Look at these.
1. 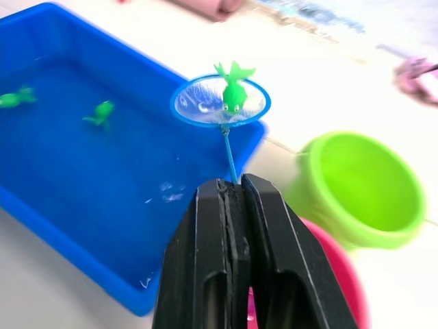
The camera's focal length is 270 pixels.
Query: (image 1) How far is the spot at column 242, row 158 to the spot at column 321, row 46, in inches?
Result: 17.1
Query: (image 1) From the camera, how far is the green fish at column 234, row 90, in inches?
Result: 7.7
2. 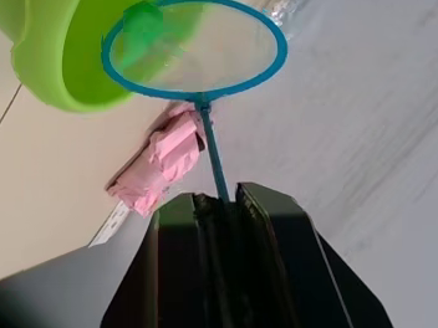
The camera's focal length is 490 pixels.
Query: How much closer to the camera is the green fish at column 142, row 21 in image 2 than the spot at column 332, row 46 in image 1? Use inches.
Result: 13.8
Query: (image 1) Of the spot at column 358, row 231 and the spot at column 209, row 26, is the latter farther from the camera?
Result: yep
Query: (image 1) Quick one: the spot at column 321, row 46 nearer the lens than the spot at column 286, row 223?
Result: nope
